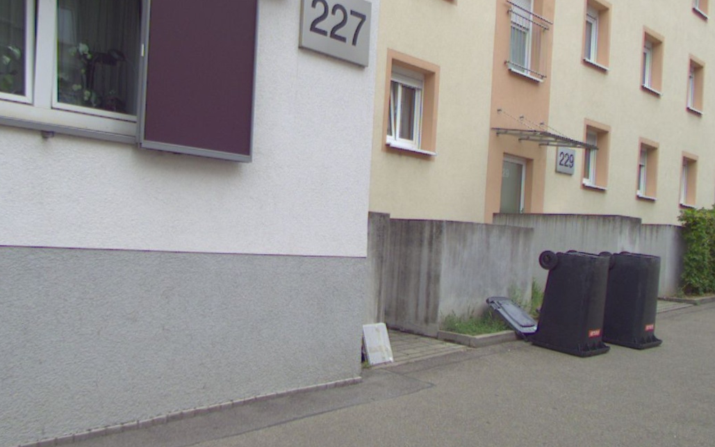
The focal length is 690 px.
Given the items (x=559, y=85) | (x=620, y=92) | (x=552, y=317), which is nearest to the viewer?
(x=552, y=317)

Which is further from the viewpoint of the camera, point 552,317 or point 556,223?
point 556,223

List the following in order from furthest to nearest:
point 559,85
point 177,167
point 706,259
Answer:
point 559,85, point 706,259, point 177,167

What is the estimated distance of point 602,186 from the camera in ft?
53.8

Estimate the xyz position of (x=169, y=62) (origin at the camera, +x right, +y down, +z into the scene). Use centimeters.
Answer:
(-116, -95, 414)

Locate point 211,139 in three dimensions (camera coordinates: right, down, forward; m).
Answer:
(-0.95, -0.52, 4.39)

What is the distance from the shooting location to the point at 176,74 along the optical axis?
4.16 metres

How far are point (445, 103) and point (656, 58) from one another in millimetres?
9700

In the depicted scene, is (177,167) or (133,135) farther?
(177,167)

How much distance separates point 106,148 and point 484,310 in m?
5.50

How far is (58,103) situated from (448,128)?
8.59 m

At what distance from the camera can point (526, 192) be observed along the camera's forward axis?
1416 centimetres

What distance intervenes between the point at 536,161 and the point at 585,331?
7107 mm

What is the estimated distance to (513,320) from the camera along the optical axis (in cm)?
804

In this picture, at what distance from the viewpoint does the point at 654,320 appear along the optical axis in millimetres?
9899

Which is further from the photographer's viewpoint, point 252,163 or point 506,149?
point 506,149

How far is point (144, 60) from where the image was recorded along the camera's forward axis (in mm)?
3978

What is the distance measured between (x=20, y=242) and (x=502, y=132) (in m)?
10.7

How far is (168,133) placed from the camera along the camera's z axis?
13.5 ft

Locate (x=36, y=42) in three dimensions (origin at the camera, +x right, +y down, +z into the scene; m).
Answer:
(-1.91, -1.04, 3.89)

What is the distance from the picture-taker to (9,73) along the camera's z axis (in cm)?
380

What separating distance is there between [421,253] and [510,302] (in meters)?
1.30

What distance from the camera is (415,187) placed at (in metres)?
11.3
